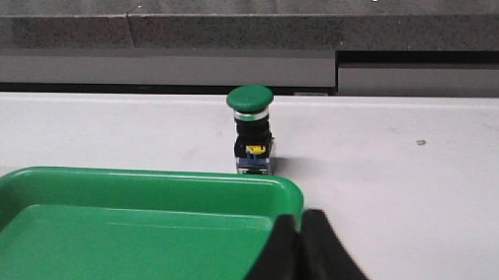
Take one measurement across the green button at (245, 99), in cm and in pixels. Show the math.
Actual size ≈ 3.7 cm
Endpoints: (226, 99), (272, 99)
Size in pixels = 272 − 226 = 46 px
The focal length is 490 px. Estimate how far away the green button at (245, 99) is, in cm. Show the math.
Depth = focal length × actual size / size in pixels = 490 × 3.7 / 46 = 39.4 cm
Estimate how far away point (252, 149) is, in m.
0.40
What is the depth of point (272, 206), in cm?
37.6
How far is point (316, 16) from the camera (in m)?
0.50
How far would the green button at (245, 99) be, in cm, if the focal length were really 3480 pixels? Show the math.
Depth = focal length × actual size / size in pixels = 3480 × 3.7 / 46 = 279.9 cm
